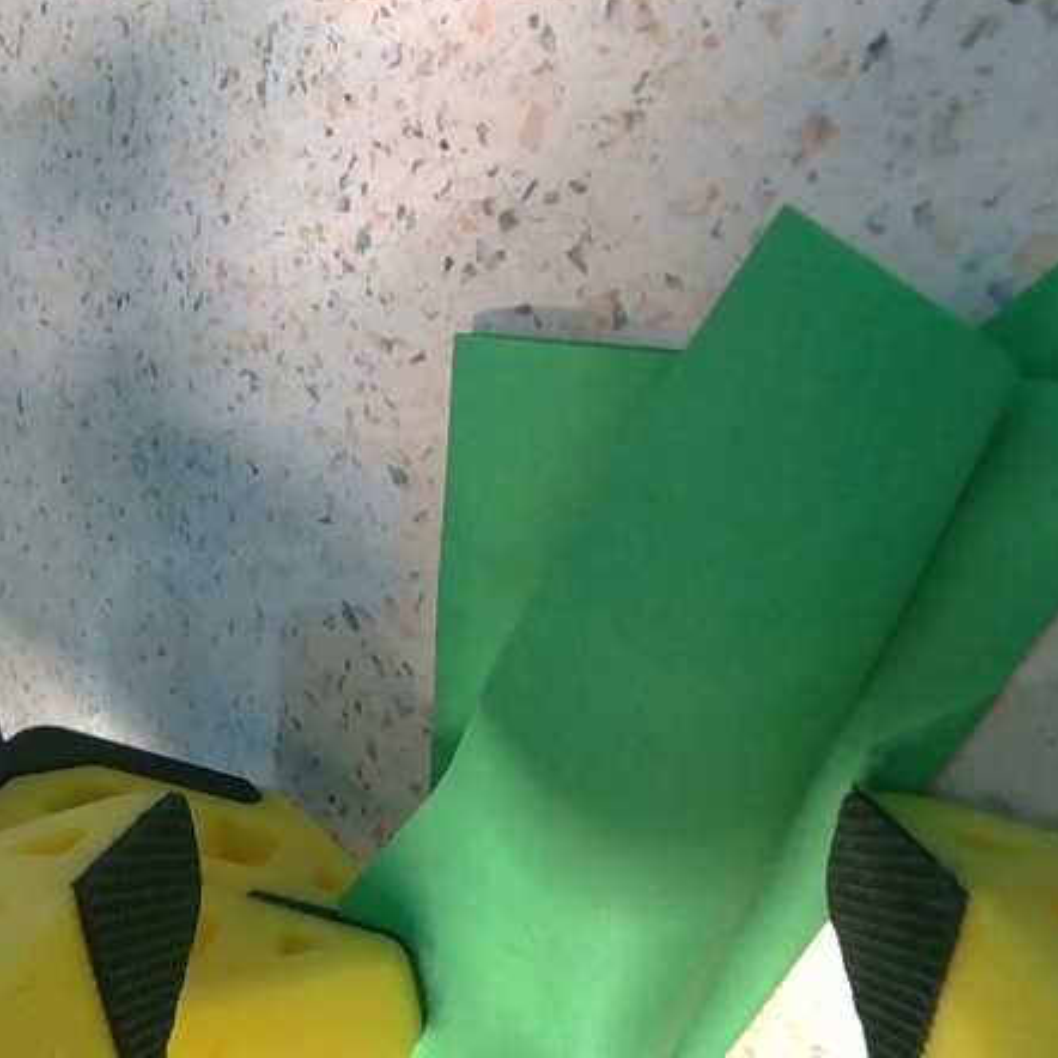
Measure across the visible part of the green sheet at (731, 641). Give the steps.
True span ≈ 6.9 cm
Edges: (450, 438), (925, 782)
Apparent span = sqrt((925 - 450)^2 + (782 - 438)^2) = 586 px
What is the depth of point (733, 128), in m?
0.097
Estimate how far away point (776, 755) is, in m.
0.088
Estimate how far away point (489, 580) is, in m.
0.123
